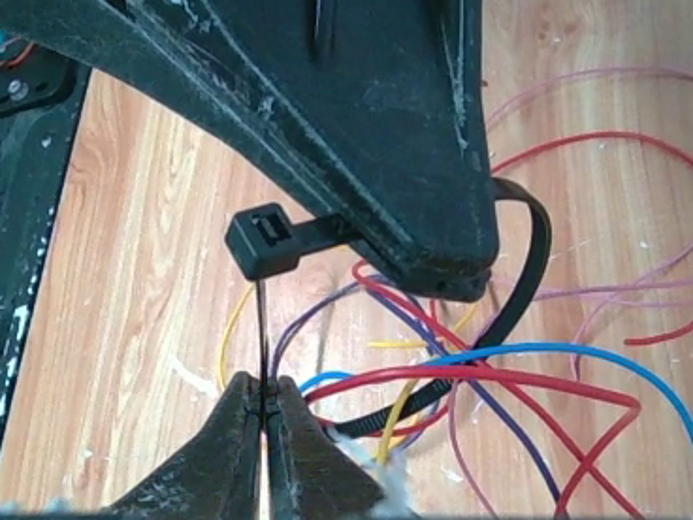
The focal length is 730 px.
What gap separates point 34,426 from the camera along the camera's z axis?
1.127ft

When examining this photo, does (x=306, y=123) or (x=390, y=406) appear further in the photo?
(x=390, y=406)

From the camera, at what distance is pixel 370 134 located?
0.330 ft

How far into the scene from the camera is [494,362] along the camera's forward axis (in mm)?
270

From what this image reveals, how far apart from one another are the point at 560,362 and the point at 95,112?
315 millimetres

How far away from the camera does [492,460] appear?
0.838 ft

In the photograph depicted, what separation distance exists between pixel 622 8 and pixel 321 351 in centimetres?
18.9

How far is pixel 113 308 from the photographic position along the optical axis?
358 mm

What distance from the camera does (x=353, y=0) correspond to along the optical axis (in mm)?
112

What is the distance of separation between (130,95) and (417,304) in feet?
0.80

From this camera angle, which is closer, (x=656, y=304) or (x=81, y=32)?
(x=81, y=32)

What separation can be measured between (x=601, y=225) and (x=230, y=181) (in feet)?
0.58

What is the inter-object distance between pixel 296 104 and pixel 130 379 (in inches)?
10.39

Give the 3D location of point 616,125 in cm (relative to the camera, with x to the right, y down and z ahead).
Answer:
(10.3, -5.2, 29.6)

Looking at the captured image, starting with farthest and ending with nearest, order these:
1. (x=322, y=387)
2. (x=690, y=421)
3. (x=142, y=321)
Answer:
1. (x=142, y=321)
2. (x=322, y=387)
3. (x=690, y=421)

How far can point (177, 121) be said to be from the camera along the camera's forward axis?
402 mm

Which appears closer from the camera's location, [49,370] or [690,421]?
[690,421]

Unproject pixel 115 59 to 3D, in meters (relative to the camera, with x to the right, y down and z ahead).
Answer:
(-0.039, -0.034, 0.121)

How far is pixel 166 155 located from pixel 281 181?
30.0 centimetres

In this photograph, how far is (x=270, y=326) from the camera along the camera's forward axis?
31.6 cm

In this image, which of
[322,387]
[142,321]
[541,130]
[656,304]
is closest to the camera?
[656,304]

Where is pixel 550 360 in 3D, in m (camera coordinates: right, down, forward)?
(0.071, 0.036, 0.263)

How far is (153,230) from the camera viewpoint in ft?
1.22
